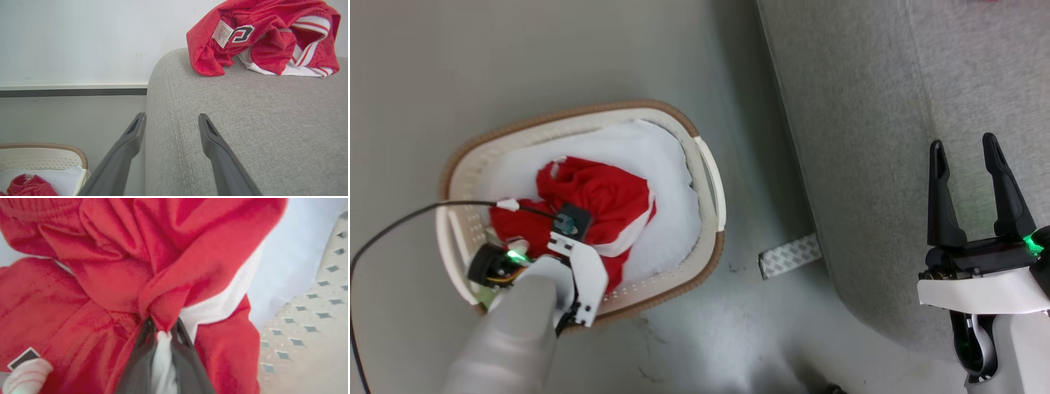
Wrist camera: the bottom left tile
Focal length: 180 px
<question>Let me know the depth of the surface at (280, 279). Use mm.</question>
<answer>247 millimetres</answer>
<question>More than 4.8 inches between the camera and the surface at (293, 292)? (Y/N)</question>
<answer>Y</answer>
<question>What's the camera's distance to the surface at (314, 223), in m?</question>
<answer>0.244 metres</answer>
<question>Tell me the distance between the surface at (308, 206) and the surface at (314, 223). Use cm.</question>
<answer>2.5 centimetres</answer>
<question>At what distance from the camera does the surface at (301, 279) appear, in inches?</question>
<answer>9.9 inches</answer>
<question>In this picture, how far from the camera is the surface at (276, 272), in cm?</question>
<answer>24.4 centimetres</answer>
